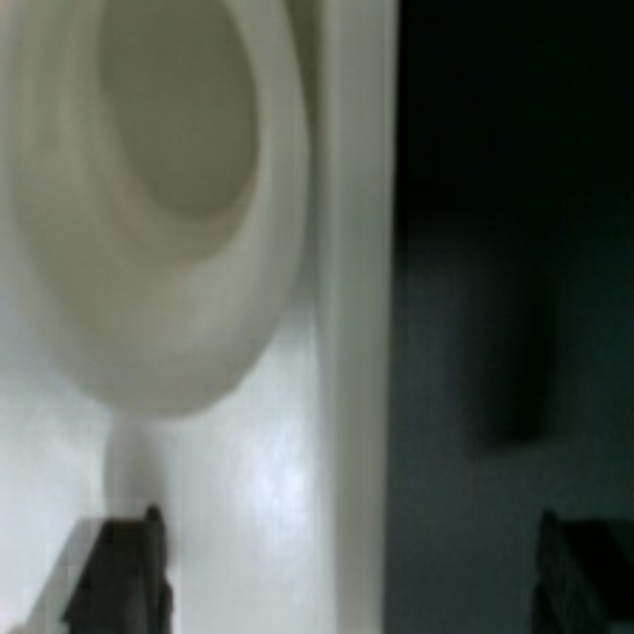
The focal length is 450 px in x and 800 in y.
Q: The round socket at (176, 171) is how far from the camera (inches)?
A: roughly 3.1 inches
Q: Estimate depth: the spot at (462, 318). In inches, please.
A: roughly 3.6 inches
Q: Quick one: depth of the spot at (462, 250) (inches)?
A: roughly 3.4 inches
Q: i need the depth for the spot at (225, 414)
In inches, please.
A: roughly 3.5 inches
Q: Tell me whether the spot at (295, 544) is closer to the camera than the spot at (171, 91).
A: no
Q: Guess how far the spot at (193, 162) is from the lens. In inches, please.
A: roughly 3.1 inches
Q: Distance of the spot at (304, 383) from the lens (inches)?
A: roughly 3.6 inches
